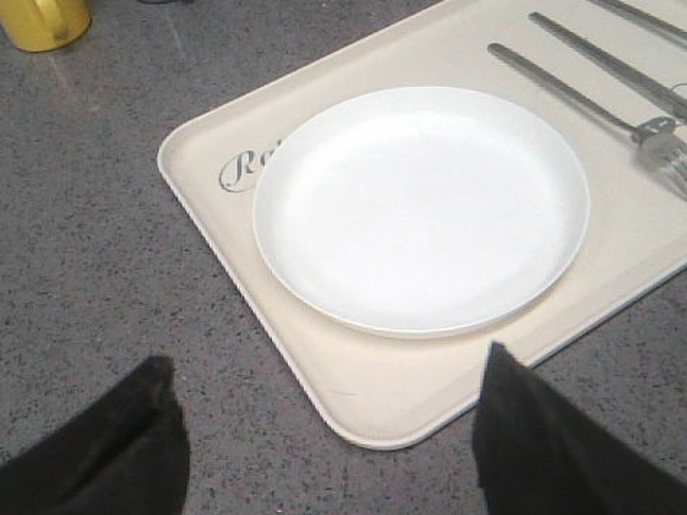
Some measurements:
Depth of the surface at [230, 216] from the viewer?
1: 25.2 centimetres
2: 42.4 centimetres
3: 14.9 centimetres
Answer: 2
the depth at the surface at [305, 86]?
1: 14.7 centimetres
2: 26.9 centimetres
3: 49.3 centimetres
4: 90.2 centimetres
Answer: 3
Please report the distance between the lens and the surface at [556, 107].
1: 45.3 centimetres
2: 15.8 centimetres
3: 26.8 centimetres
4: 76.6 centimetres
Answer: 1
